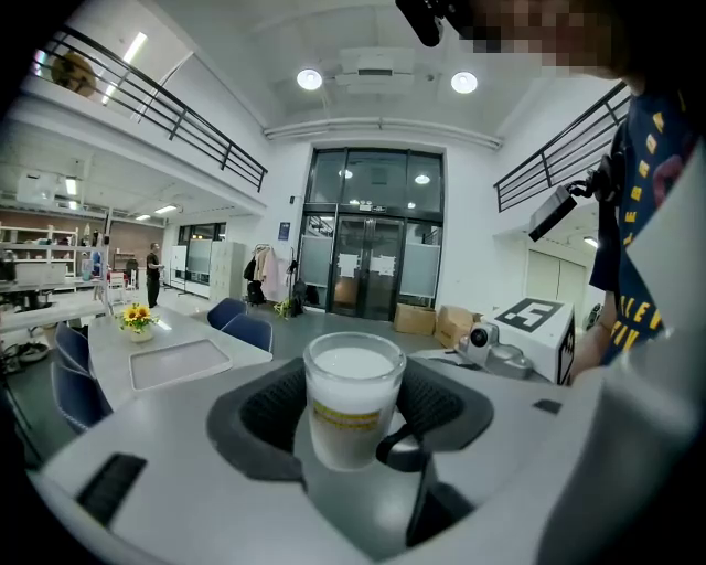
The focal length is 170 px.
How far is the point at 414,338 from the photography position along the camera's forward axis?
315.2 cm

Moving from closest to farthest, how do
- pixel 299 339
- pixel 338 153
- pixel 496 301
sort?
pixel 299 339
pixel 496 301
pixel 338 153

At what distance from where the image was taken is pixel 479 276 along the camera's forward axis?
339.7 cm

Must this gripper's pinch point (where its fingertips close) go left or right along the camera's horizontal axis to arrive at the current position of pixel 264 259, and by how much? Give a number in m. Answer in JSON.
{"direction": "left", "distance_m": 2.017}

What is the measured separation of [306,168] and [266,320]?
390.4 centimetres

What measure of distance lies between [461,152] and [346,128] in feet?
10.033

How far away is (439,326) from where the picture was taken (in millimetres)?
3149

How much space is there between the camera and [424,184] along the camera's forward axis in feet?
12.495

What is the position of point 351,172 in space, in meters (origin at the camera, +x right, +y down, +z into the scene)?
(-0.032, -2.875, 4.046)

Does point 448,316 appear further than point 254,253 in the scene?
No

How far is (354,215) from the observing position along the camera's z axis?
157.65 inches

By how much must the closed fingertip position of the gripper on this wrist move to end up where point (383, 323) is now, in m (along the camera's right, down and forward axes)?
(0.723, 1.013, 3.728)

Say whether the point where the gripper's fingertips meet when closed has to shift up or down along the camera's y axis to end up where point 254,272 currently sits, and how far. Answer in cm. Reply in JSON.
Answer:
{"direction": "up", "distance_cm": 21.7}

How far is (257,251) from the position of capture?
3.576 m

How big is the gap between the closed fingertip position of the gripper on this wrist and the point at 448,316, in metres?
3.369

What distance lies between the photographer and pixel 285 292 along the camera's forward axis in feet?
12.848

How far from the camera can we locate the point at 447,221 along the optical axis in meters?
3.475

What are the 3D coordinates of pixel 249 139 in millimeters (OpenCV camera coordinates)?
(-2619, -3567, 3092)

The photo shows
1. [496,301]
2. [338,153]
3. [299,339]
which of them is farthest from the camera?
[338,153]

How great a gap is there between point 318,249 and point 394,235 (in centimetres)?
193.7

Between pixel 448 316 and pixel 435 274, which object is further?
pixel 435 274

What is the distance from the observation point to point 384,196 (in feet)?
12.956

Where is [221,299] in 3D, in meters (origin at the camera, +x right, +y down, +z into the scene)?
(-3.529, 0.554, 3.783)

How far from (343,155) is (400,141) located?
1598mm

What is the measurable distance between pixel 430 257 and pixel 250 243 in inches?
185.96

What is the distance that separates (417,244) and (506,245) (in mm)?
2338

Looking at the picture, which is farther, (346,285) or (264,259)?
(346,285)
